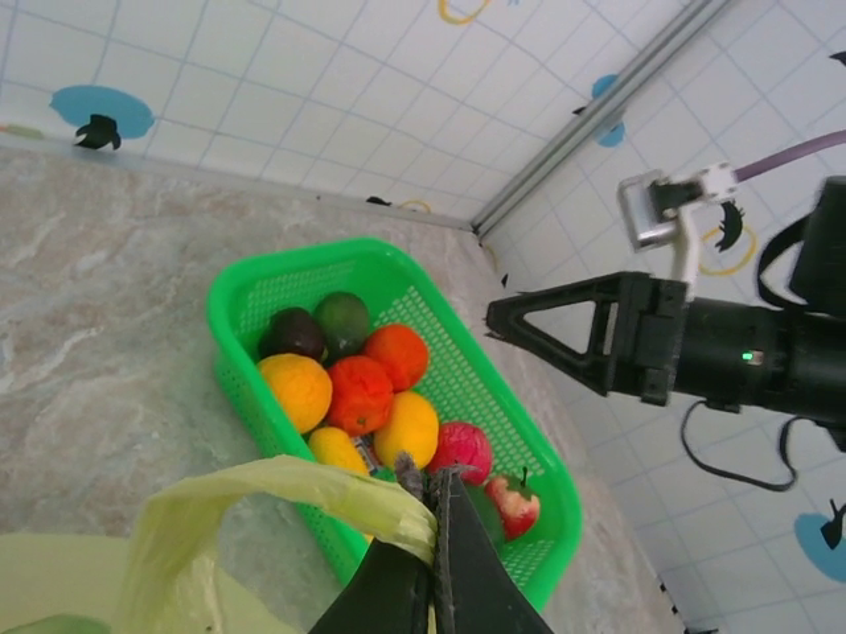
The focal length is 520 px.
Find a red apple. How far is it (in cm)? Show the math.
Position in the image: (518, 502)
Opposite edges: (503, 475), (527, 531)
Size in the image = sqrt((527 - 503)^2 + (531 - 475)^2) = 61 px
Actual size ≈ 5.7 cm
Distance from the camera = focal length * actual size / size in the image = 520 * 5.7 / 61 = 48.6 cm
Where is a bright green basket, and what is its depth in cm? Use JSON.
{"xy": [463, 383], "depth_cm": 56.8}
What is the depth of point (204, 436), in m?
0.430
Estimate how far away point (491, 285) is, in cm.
86.1
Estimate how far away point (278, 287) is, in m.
0.475
